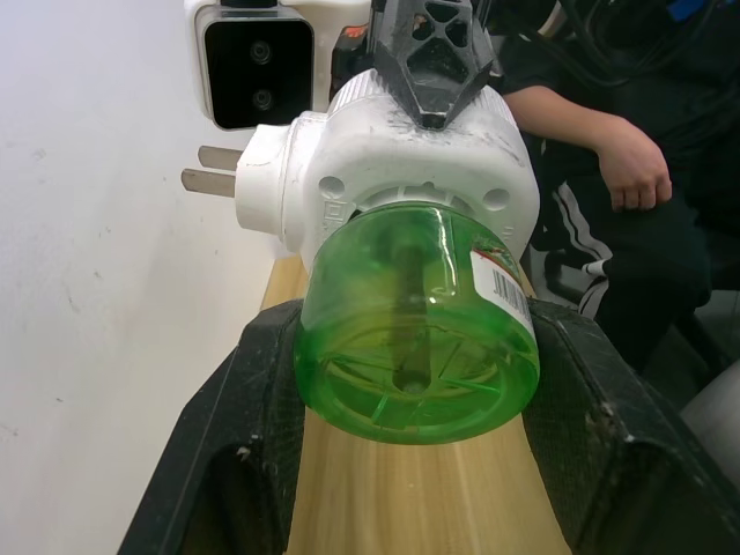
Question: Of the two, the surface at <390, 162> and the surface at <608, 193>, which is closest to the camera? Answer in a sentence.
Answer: I'd say the surface at <390, 162>.

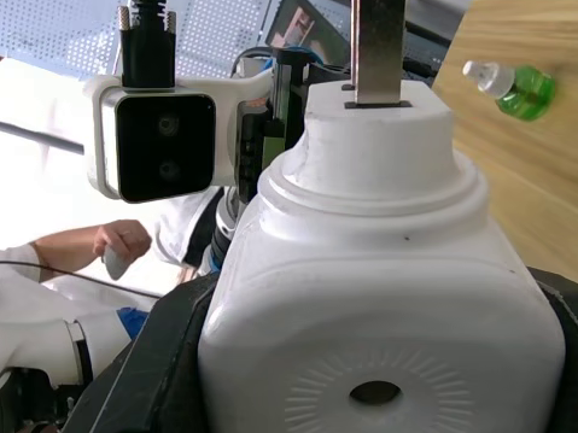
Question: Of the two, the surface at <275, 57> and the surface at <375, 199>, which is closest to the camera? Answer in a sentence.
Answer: I'd say the surface at <375, 199>.

